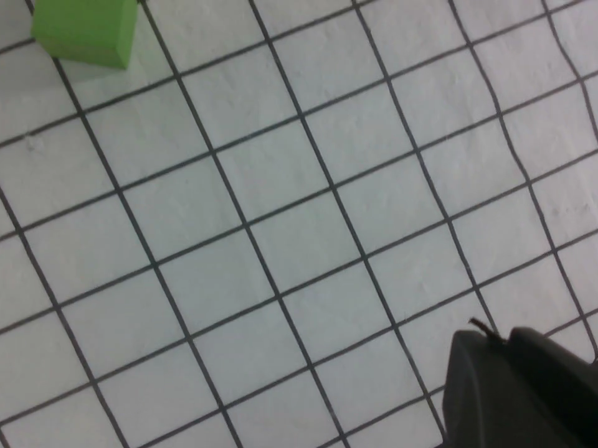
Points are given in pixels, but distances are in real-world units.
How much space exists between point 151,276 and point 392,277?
12.3 cm

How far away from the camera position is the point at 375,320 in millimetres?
293

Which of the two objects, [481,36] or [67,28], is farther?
[481,36]

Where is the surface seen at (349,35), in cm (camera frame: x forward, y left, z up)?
(29.8, -2.6, 9.9)

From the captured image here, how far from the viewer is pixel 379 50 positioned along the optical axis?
0.300 metres

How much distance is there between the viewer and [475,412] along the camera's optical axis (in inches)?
3.71

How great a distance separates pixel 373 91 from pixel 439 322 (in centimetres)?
12.7

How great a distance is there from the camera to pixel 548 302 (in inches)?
12.23

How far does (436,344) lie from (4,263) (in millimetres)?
219

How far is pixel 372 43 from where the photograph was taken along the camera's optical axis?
0.300m

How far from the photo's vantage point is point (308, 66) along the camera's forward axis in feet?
0.960

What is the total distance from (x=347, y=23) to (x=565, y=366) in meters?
0.237

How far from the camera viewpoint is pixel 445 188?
0.994 ft

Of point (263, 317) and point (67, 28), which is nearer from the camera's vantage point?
point (67, 28)

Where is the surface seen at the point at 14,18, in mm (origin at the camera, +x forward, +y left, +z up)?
(266, 136, 98)

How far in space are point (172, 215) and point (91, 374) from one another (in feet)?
0.281

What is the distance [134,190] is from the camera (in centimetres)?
27.4

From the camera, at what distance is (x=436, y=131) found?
0.304 metres

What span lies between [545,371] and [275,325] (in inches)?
7.64

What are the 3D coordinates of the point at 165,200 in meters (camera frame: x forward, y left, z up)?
(0.276, 0.066, 0.012)
